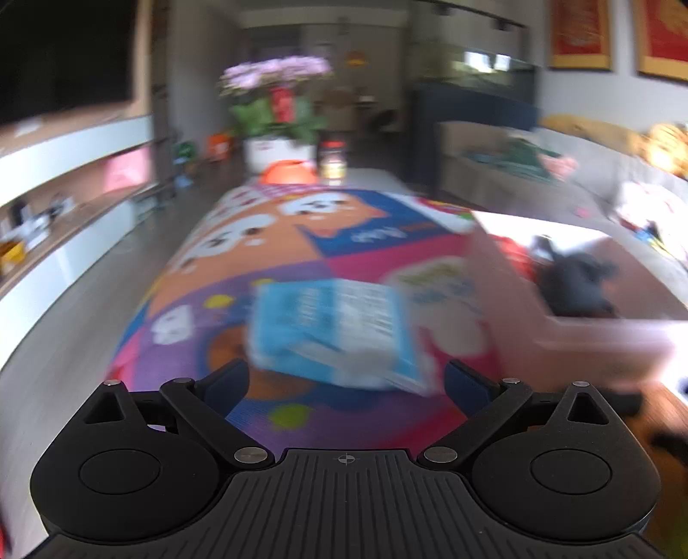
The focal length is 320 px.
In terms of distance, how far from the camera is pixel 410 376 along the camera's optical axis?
18.5cm

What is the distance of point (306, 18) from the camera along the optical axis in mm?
3798

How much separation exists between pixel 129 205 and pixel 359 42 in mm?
4492

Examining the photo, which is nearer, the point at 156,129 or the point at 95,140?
the point at 95,140

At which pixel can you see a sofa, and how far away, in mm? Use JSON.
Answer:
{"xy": [572, 189], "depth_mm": 1153}

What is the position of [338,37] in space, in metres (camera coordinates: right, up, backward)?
(-0.113, 4.019, -4.093)

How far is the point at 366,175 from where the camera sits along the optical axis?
4.029 ft

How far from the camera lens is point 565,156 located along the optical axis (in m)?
1.370

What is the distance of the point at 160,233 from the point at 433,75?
2.142 m

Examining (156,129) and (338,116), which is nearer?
(156,129)

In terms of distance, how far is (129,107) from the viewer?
159.4cm

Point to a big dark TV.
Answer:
(64,56)

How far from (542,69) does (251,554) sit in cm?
275.6

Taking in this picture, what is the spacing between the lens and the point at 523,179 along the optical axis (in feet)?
3.927

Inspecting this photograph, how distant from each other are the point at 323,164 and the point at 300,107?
241 mm

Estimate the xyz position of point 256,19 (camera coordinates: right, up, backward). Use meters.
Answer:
(-1.454, 4.327, -3.766)

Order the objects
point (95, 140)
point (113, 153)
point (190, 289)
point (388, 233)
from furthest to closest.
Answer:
point (113, 153), point (95, 140), point (388, 233), point (190, 289)

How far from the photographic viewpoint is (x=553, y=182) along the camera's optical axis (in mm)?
1185

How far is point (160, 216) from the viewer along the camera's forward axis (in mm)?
1927
